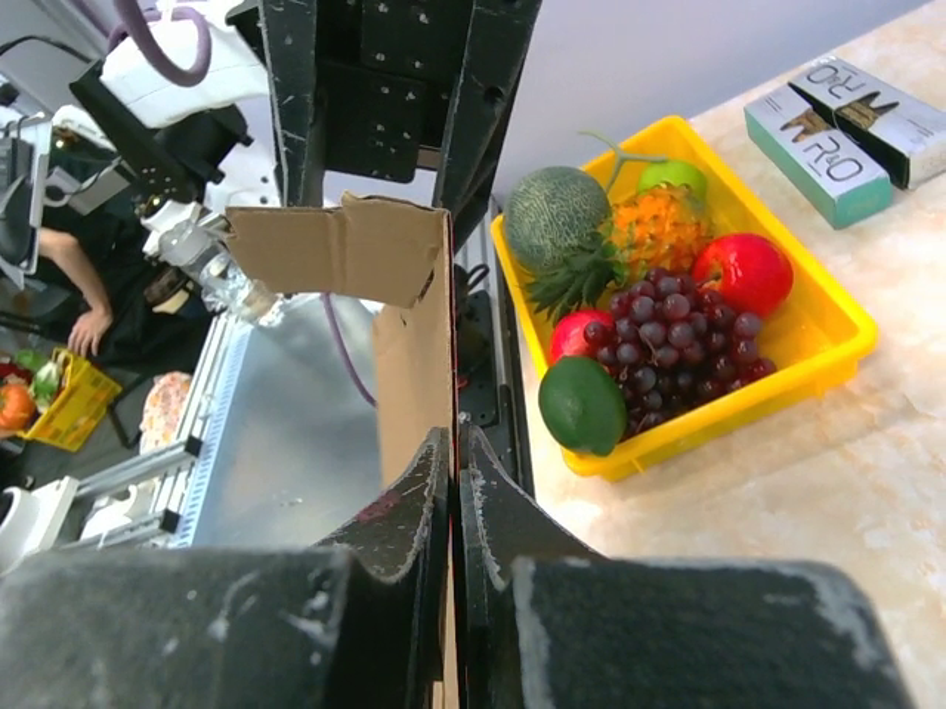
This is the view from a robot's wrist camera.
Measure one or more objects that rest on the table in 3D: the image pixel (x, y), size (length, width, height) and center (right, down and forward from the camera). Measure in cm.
- white teal box: [838, 177], [18.1, 5.9, 4.2], [33.3, -19.5, 57.1] cm

